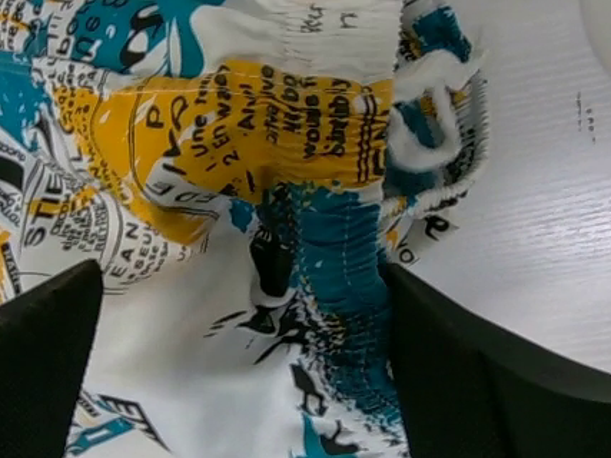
[request] which one closer to camera, the surface at (508, 83) or the surface at (389, 279)?
[reply] the surface at (389, 279)
[request] what depth is the surface at (85, 285) at
Use millimeters. Roughly is fine.
[reply] 133 millimeters
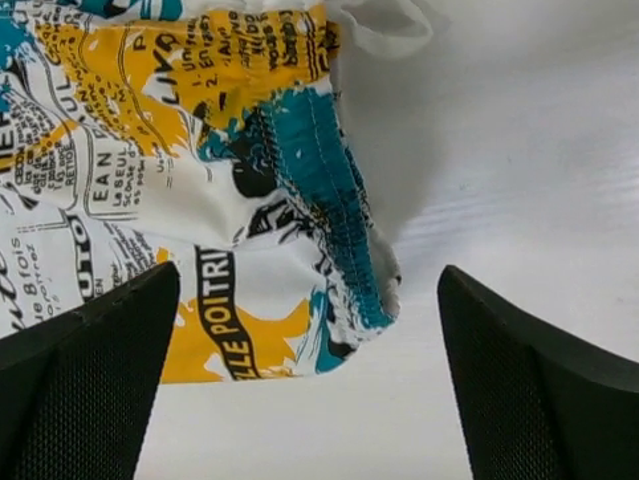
[request] which one closer to camera, the surface at (248, 456) or the surface at (252, 204)?
[reply] the surface at (252, 204)
[request] what depth is the surface at (96, 215) at
Use millimeters. Roughly is fine.
[reply] 214 millimeters
